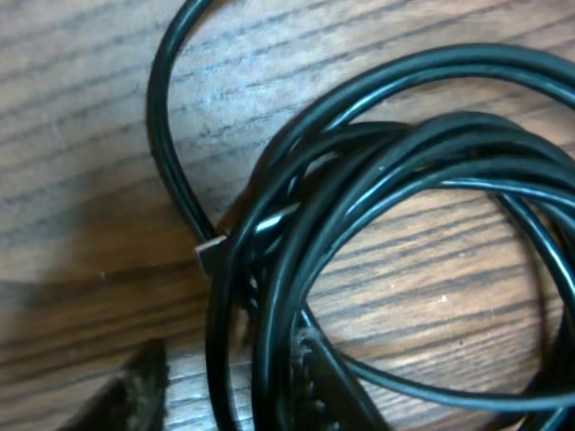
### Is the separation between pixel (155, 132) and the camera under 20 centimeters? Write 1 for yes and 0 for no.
1

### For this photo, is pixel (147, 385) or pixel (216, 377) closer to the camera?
Pixel (147, 385)

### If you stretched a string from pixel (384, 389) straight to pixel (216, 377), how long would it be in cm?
4.9 centimeters

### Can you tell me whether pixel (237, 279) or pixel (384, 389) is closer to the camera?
Pixel (237, 279)

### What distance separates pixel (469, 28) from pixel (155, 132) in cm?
8.7 centimeters

